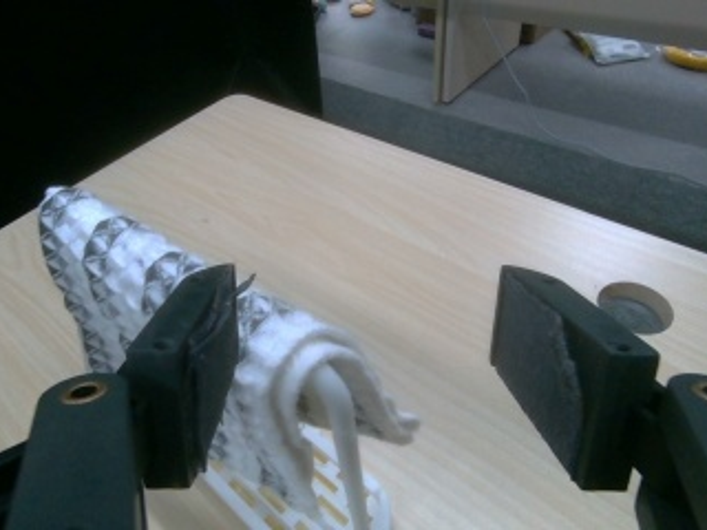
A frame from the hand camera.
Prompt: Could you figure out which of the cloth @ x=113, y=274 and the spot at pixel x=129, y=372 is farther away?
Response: the cloth @ x=113, y=274

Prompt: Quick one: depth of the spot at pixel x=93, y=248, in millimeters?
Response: 165 mm

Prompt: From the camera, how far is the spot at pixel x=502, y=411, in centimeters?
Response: 31.8 cm

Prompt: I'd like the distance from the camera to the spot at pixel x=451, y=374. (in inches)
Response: 13.3 in

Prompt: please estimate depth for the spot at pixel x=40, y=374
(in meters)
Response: 0.361 m

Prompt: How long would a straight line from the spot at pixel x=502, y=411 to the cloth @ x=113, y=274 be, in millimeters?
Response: 255 mm

